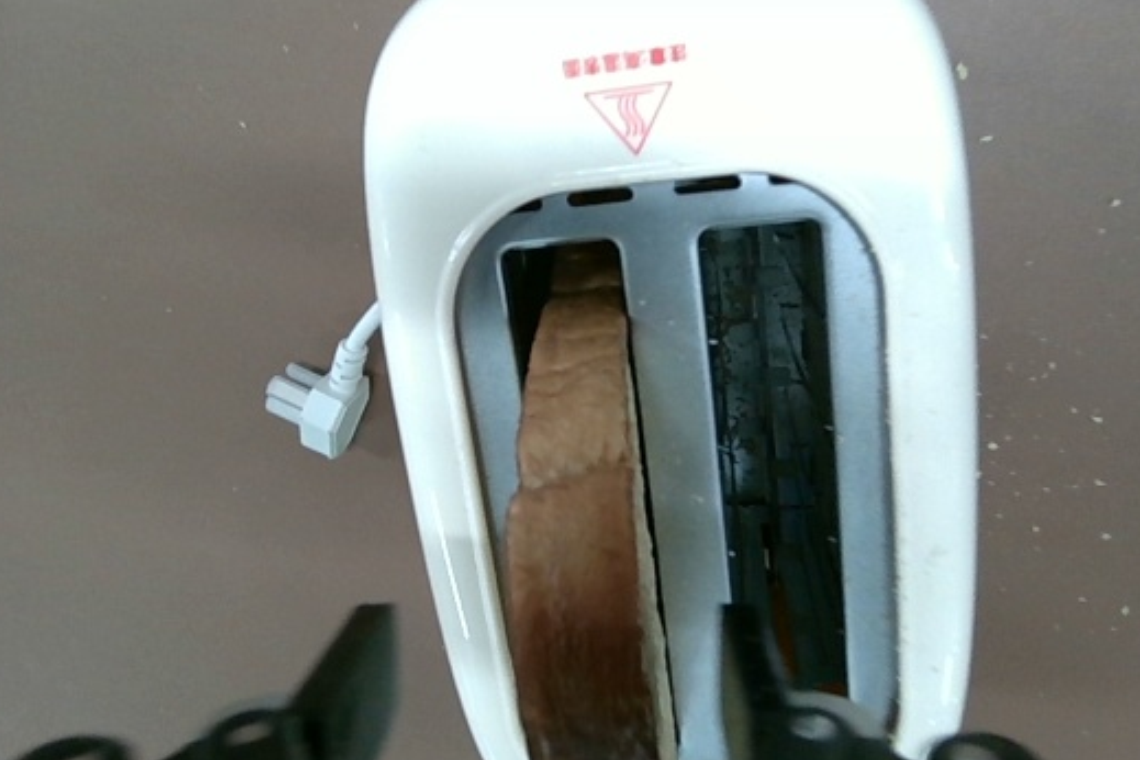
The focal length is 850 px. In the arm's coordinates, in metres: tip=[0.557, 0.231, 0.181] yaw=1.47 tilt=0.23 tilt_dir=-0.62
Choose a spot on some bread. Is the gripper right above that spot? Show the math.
Bread: pixel (580, 565)
Spot straight below the gripper: (555, 642)
Offset right in the picture ≈ 0.011 m
Offset up in the picture ≈ 0.039 m
Picture right, in the arm's axes = (cos(yaw), sin(yaw)) = (cos(1.47), sin(1.47)) = (0.101, 0.995)
Picture up, in the arm's axes = (-sin(yaw), cos(yaw)) = (-0.995, 0.101)
Move = offset right × picture right + offset up × picture up = 0.011 × (0.101, 0.995) + 0.039 × (-0.995, 0.101) = (-0.038, 0.015) m
Target = tip + move = (0.557, 0.231) + (-0.038, 0.015) = (0.519, 0.246) m
Distance to move = √((-0.038)² + 0.015²) = 0.041 m
Lined up (within 0.02 m)? 0.041 ≥ 0.02, so no
